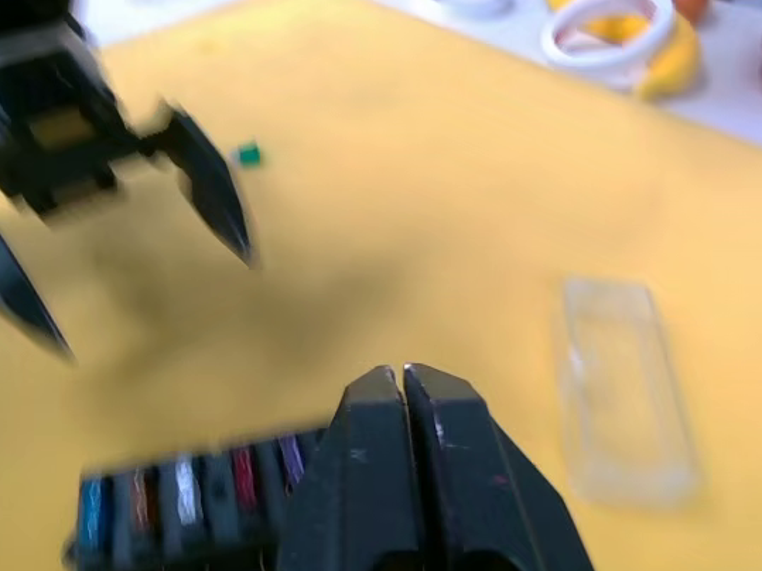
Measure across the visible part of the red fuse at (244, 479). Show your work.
Real span ≈ 2.0 cm
Edge pixels: (241, 448), (248, 510)
Span in pixels = √((248 - 241)² + (510 - 448)²) = 62 px
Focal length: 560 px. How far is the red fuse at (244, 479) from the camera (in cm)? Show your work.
Depth = focal length · real span / span in pixels = 560 · 2.0 / 62 = 18.1 cm
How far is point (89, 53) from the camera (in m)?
0.212
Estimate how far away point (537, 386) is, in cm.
22.8
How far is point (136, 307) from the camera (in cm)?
26.6
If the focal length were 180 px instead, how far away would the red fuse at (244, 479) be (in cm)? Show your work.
Depth = focal length · real span / span in pixels = 180 · 2.0 / 62 = 5.8 cm
